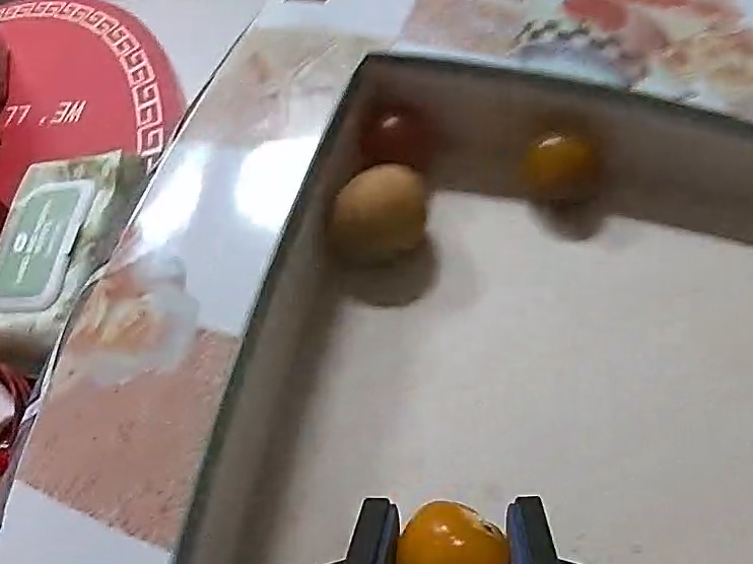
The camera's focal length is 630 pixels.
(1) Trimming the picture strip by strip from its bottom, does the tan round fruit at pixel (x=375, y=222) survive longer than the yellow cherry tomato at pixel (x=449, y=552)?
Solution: yes
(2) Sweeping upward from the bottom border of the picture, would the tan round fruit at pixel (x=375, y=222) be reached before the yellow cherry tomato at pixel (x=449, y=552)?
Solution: no
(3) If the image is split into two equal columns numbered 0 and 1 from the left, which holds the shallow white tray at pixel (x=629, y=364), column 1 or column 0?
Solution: column 1
